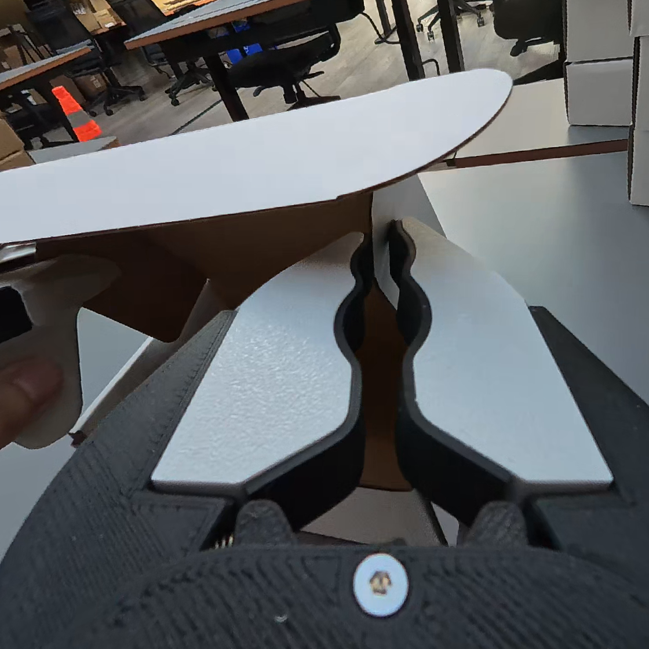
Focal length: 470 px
Input: Can you tell how far the spot at pixel (327,338) is from the camera? A rough figure will do. Tell me briefly.
Output: 4 inches.
Input: Tell me how far into the scene the spot at pixel (244,280) sits, measured from the camera. A rough figure will do. Tell me briefly.
Output: I'd estimate 10 inches.
Input: Measure the spot at pixel (379,296) to the spot at pixel (327,338), straight line. A rough figure will do. Tell me briefly.
Output: Close to 4 inches.
Input: distance from the spot at pixel (517,319) to the spot at pixel (494,86)? A rough figure will do. Tell me briefly.
Output: Estimated: 2 inches.
Input: Report the point-to-point distance between the spot at pixel (244,280) and the spot at pixel (387,7). A rough figure will do. Tell me briefly.
Output: I'd say 194 inches.
Input: Which lies at a shorter distance from the camera: the spot at pixel (387,7) or the spot at pixel (232,429)? Tell me briefly.
Output: The spot at pixel (232,429) is closest.
Input: Of the spot at pixel (379,296) and the spot at pixel (494,86), which lies nearer to the camera? Tell me briefly.
Output: The spot at pixel (494,86) sits closer.
